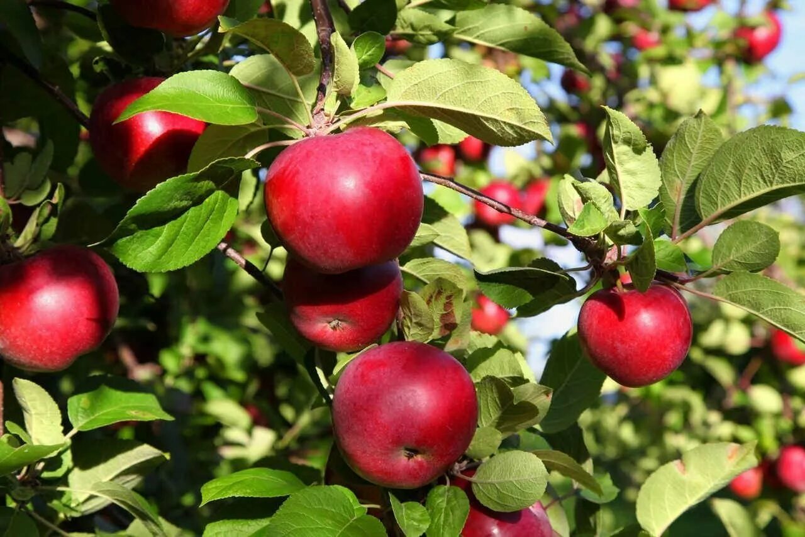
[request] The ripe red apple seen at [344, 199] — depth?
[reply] Approximately 23.2 in
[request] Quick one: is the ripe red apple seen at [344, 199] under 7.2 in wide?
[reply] Yes
